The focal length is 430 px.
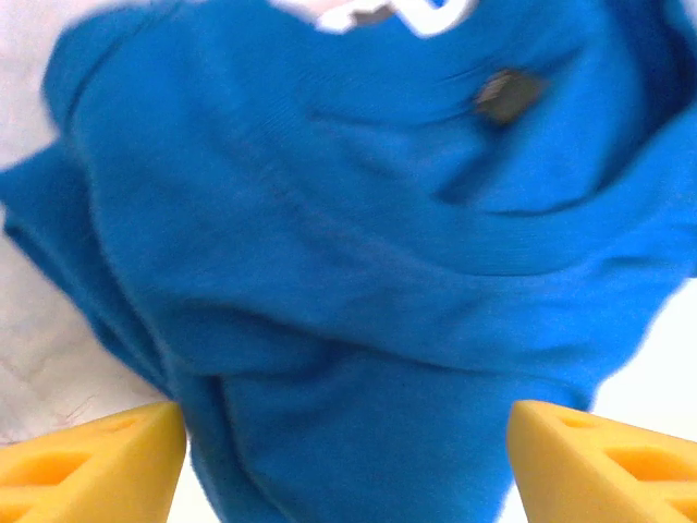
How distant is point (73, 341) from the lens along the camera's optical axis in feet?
0.335

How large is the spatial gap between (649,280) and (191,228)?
15.0cm

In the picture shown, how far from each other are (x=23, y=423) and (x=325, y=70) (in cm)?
11.1

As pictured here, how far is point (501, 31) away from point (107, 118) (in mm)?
114

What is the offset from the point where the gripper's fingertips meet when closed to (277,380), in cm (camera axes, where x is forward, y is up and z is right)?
(0.5, 0.8, -1.6)

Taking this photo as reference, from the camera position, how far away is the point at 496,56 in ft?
0.423

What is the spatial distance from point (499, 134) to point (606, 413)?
189mm

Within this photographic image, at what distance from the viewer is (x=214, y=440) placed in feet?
0.322

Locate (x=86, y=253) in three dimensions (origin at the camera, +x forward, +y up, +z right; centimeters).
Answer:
(9.4, 0.2, -5.7)

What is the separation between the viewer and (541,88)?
12.8 cm

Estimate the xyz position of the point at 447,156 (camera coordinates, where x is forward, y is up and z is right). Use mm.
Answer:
(116, 29, 28)

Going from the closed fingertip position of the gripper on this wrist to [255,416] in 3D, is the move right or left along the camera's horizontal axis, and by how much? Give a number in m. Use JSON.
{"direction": "left", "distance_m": 0.020}

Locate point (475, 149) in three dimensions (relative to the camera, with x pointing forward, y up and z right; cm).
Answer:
(12.0, 3.2, 3.7)

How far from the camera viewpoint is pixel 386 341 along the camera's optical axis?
103 millimetres

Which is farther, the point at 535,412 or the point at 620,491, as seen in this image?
the point at 535,412

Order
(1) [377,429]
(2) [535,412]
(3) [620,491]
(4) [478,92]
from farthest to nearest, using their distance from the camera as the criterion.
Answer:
(4) [478,92] > (1) [377,429] > (2) [535,412] > (3) [620,491]

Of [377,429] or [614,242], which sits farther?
[614,242]

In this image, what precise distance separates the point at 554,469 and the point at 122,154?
10.1 cm

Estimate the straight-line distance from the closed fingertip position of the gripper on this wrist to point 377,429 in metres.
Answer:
0.015

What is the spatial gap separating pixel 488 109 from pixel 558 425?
8.9cm

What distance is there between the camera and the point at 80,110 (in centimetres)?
8.4

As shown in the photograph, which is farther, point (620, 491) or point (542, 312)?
point (542, 312)

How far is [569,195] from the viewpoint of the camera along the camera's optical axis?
0.128 metres

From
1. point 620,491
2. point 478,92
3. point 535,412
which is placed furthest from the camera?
point 478,92

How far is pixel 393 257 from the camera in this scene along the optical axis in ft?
0.337

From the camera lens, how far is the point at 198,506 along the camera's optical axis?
0.119m

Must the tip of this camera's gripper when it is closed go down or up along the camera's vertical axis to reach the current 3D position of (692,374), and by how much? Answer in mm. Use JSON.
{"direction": "down", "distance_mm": 41}
